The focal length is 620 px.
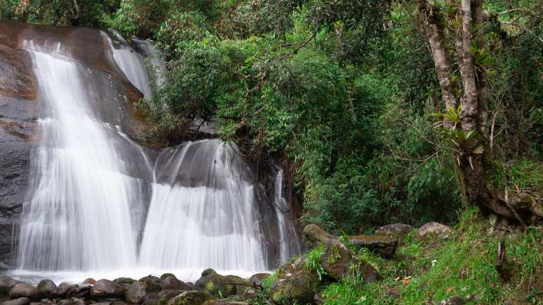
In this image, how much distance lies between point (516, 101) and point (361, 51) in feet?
8.04

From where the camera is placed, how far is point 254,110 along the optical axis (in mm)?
13648

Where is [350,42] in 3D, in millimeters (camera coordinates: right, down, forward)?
(1269, -1765, 9950)

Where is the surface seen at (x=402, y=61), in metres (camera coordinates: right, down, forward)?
(2.03, -1.41, 9.69)

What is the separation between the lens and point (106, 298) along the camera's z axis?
32.9 ft

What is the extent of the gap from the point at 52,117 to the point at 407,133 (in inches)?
320

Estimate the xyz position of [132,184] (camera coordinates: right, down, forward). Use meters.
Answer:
(-3.10, 0.72, 13.63)

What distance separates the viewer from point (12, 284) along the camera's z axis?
1020cm

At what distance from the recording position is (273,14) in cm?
973

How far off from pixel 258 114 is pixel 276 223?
2.42m

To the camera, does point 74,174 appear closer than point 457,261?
No

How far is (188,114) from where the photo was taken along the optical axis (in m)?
15.1

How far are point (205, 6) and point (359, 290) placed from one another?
13.4 m

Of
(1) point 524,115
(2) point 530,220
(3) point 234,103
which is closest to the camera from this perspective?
(2) point 530,220

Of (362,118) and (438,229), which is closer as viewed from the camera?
(438,229)

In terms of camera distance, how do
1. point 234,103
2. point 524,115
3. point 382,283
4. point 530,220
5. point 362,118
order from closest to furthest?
point 530,220 < point 382,283 < point 524,115 < point 362,118 < point 234,103

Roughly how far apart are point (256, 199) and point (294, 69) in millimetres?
3985

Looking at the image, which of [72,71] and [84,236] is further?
[72,71]

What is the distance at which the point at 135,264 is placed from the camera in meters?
12.8

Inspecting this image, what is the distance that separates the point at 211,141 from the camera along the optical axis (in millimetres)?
14450

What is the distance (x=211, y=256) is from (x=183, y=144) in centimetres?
307

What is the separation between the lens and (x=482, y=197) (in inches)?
252

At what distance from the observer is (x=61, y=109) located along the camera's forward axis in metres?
14.5
